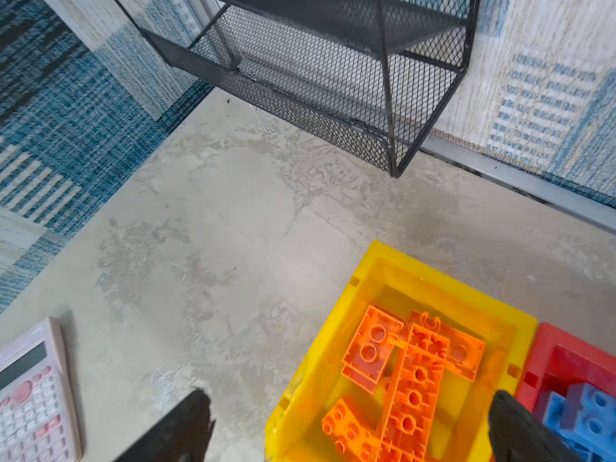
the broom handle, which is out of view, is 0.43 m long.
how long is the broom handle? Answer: 0.43 m
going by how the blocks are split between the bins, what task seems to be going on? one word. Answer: sorting
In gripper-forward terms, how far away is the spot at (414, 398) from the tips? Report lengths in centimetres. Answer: 8.5
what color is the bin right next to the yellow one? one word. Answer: red
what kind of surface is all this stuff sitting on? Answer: a mottled grey tabletop
